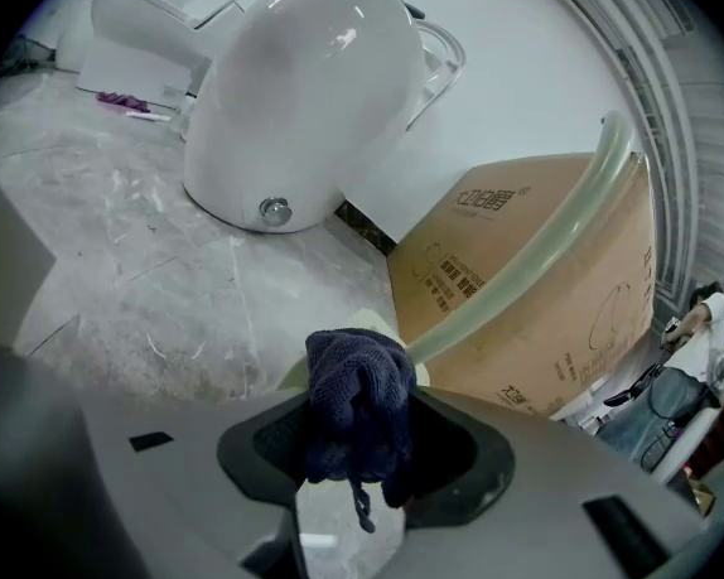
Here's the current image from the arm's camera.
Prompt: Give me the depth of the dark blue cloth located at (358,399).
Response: approximately 8.2 cm

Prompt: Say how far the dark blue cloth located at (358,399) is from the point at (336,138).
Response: approximately 35.2 cm

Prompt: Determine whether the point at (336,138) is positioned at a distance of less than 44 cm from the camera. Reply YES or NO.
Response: YES

